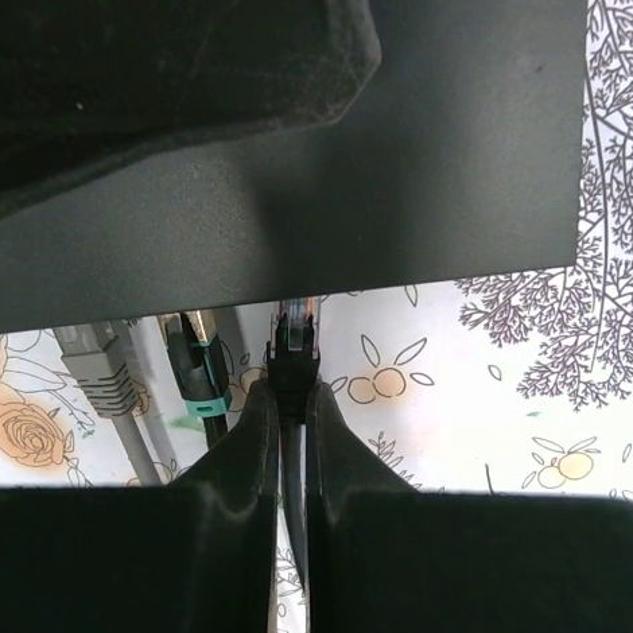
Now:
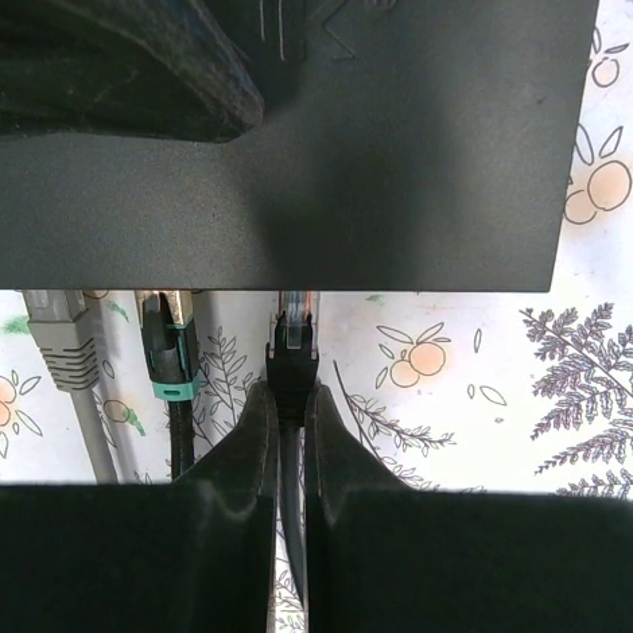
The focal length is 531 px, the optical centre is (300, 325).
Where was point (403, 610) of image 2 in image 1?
on the gripper
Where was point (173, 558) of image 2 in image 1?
on the gripper
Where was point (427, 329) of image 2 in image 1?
[581, 441]
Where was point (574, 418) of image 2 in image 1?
out of view
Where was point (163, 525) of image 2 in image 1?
on the gripper
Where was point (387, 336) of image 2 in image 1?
[541, 445]
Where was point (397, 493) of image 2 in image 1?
on the gripper
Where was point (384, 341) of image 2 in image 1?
[538, 449]
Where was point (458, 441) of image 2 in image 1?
hidden
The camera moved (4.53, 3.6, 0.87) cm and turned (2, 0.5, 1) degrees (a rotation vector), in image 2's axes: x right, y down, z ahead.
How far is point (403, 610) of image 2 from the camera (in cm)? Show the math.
In image 1: it moves with the camera, so can't triangulate
Depth ≈ 2.9 cm
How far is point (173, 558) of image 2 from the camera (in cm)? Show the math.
In image 1: it moves with the camera, so can't triangulate
Depth ≈ 3.1 cm
